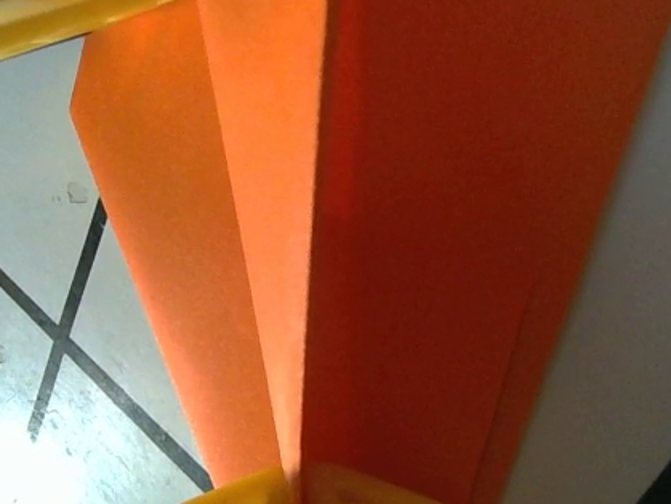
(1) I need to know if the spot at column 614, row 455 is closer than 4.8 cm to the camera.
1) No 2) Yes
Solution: 1
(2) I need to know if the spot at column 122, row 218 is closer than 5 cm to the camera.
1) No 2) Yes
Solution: 1
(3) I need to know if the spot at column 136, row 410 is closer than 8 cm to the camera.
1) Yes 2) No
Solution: 2
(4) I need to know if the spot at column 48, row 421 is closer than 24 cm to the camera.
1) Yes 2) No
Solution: 1
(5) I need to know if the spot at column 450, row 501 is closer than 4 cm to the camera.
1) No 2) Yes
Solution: 1
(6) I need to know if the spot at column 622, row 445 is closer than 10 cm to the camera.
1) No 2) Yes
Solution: 2
